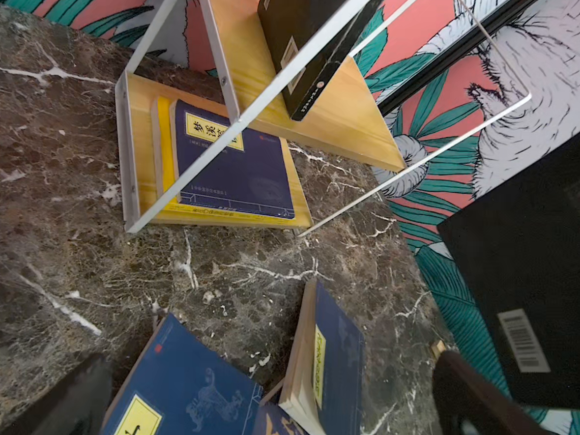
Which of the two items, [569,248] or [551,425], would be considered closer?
[569,248]

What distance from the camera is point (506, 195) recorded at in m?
0.276

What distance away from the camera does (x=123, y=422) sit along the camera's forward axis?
0.269 meters

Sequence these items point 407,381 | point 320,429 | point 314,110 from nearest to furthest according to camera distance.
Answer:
point 314,110 → point 320,429 → point 407,381

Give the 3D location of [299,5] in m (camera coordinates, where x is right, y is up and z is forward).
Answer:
(0.008, 0.168, 0.264)

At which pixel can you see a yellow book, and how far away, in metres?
[164, 151], 0.374 metres

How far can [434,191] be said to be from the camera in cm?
89.7

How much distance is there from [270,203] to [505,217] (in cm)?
27.3

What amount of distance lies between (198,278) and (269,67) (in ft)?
0.804

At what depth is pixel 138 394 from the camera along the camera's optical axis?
28.7 cm

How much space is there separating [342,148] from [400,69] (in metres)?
0.630

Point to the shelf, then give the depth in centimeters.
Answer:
(246,64), 27.8 centimeters

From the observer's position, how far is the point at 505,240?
0.919ft

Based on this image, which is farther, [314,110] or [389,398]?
[389,398]

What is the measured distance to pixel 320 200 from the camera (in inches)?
26.62

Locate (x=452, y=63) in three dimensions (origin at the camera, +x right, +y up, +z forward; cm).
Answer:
(41.7, 37.3, 84.6)

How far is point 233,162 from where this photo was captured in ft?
1.439

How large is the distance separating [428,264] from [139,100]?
31.30 inches

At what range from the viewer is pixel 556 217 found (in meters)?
0.244
